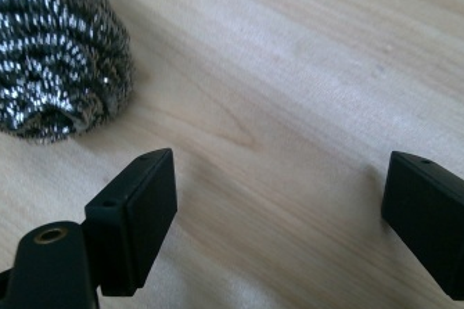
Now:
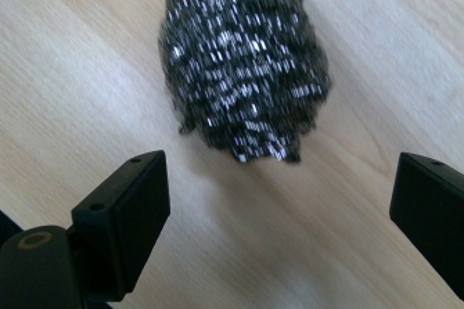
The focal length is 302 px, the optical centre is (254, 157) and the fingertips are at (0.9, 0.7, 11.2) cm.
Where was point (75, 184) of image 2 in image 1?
out of view
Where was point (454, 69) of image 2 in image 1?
[291, 27]
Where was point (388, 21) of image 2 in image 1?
out of view
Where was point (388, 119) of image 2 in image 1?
[238, 88]
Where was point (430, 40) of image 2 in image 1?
[257, 6]
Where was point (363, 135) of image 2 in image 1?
[215, 110]
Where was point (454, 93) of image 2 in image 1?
[299, 48]
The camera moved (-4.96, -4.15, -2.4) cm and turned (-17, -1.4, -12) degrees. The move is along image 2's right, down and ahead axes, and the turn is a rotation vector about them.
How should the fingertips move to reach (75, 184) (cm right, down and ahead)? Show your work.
In image 1: out of view, so can't triangulate
Depth by eye ≈ 13.5 cm
Right of the camera = (x − centre x) × depth / focal length = (75 − 254) × 13.5 / 302 = -8.0 cm
Down from the camera = (y − centre y) × depth / focal length = (184 − 157) × 13.5 / 302 = 1.2 cm
Offset = (right, down, depth) − fingertips = (-8.0, 1.2, 13.5) − (0.9, 0.7, 11.2) = (-8.9, 0.5, 2.3) cm
Between the fingers? no
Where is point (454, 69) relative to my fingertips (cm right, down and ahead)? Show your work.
In image 1: (291, 27)
Lens distortion: small
Without the rotation = (291, 27) rotated by (17, 1.4, 12) degrees = (349, -84)
Disparity in y = -84 − 69 = -153 px
Pixels from centre = -84 − 157 = -241 px
Depth = (focal length × move down − pixels from centre × move ahead) / disparity = (302 × (-4.15) − (-241) × (-2.4)) / (-153) = (-1253.3 − 578.4) / (-153) = -1831.7 / (-153) = 12.0 cm
Right of the camera ≈ 8.1 cm
Down from the camera ≈ -3.5 cm
Offset = (right, down, depth) − fingertips = (8.1, -3.5, 12.0) − (0.9, 0.7, 11.2) = (7.2, -4.2, 0.8) cm
Between the fingers? no
